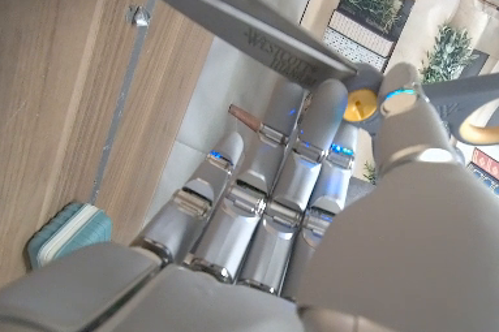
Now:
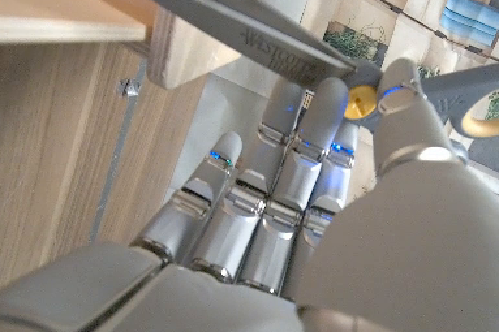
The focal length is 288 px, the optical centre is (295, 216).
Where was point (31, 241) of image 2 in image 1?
[37, 170]
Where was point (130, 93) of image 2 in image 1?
[140, 22]
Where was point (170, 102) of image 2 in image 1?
[180, 43]
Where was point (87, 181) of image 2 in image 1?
[94, 116]
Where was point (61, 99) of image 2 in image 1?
[67, 13]
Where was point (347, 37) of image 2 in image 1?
out of view
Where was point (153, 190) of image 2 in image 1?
[160, 140]
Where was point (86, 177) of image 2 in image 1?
[92, 111]
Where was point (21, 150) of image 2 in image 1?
[24, 65]
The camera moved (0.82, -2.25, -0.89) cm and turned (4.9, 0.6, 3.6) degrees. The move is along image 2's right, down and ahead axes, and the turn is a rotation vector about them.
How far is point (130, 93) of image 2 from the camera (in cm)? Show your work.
Same point in image 1: (140, 22)
Lens distortion: small, but non-square pixels can throw off triangulation
Depth by eye ≈ 31.8 cm
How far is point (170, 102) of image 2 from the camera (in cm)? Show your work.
Same point in image 1: (180, 43)
Lens distortion: small, but non-square pixels can throw off triangulation
Depth by eye ≈ 44.4 cm
